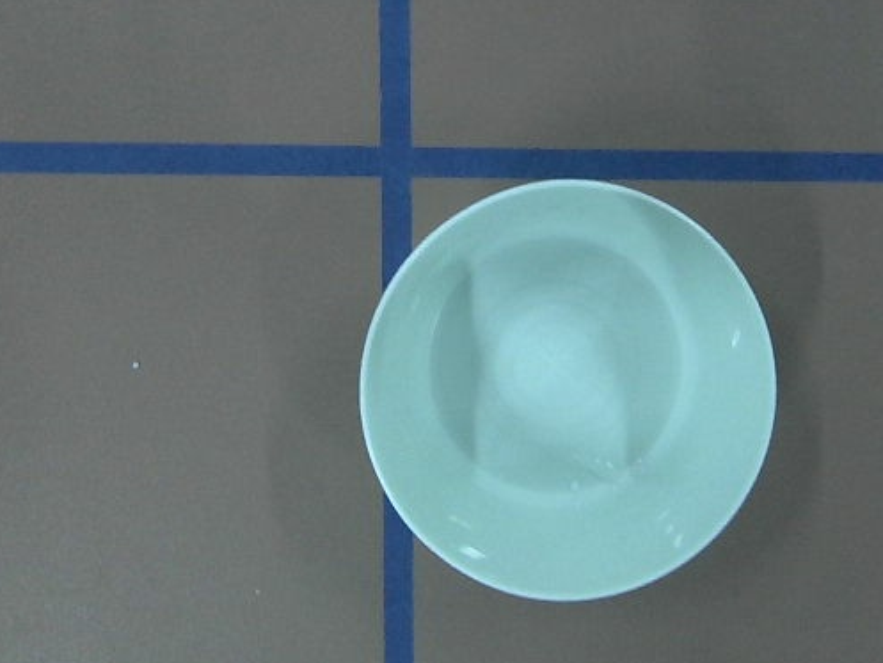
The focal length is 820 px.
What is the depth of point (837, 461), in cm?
29.2
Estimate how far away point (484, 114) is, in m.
0.28
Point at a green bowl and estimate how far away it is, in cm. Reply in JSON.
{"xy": [569, 374], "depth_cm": 27.9}
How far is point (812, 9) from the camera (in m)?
0.28
